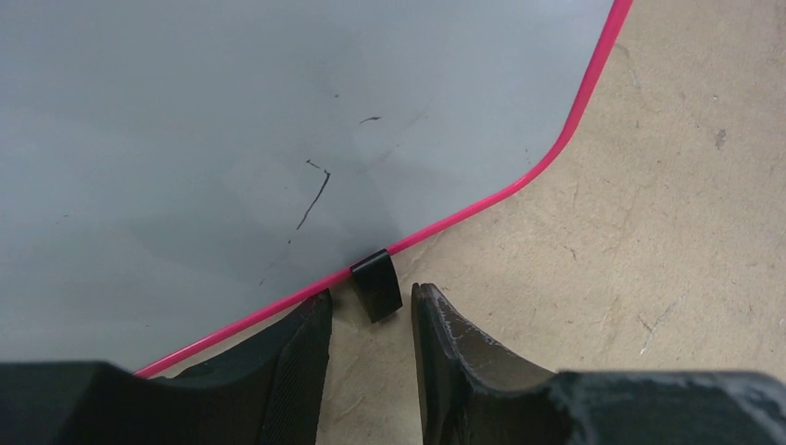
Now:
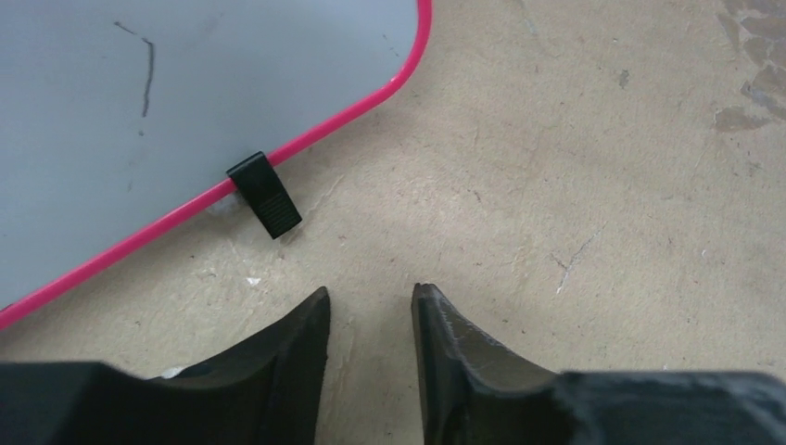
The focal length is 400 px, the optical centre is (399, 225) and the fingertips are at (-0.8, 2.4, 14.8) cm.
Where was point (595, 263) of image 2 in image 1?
[678, 327]
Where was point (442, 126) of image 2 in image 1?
[544, 179]
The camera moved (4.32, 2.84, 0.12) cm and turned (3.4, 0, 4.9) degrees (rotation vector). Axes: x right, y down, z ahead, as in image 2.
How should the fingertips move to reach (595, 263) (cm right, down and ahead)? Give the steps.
Same point in image 1: (678, 327)
Lens distortion: small
Without the rotation = (678, 327) rotated by (-3.4, 0, -4.9) degrees = (691, 328)
Disparity in x = 691 − 595 = 96 px
Pixels from centre = 691 − 399 = 292 px
Depth = (focal length × move right − pixels from centre × move ahead) / disparity = (400 × 4.32 − 292 × 0.12) / 96 = (1728 − 35.04) / 96 = 1692.96 / 96 = 17.6 cm
Right of the camera = (x − centre x) × depth / focal length = (595 − 399) × 17.6 / 400 = 8.6 cm
Down from the camera = (y − centre y) × depth / focal length = (263 − 225) × 17.6 / 400 = 1.7 cm
Offset = (right, down, depth) − fingertips = (8.6, 1.7, 17.6) − (-0.8, 2.4, 14.8) = (9.4, -0.7, 2.8) cm
Between the fingers? no
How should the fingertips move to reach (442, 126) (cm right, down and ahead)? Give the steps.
Same point in image 1: (544, 179)
Lens distortion: small
Without the rotation = (544, 179) rotated by (-3.4, 0, -4.9) degrees = (540, 191)
Disparity in x = 540 − 442 = 98 px
Pixels from centre = 540 − 399 = 141 px
Depth = (focal length × move right − pixels from centre × move ahead) / disparity = (400 × 4.32 − 141 × 0.12) / 98 = (1728 − 16.92) / 98 = 1711.08 / 98 = 17.5 cm
Right of the camera = (x − centre x) × depth / focal length = (442 − 399) × 17.5 / 400 = 1.9 cm
Down from the camera = (y − centre y) × depth / focal length = (126 − 225) × 17.5 / 400 = -4.3 cm
Offset = (right, down, depth) − fingertips = (1.9, -4.3, 17.5) − (-0.8, 2.4, 14.8) = (2.7, -6.7, 2.7) cm
Between the fingers? no
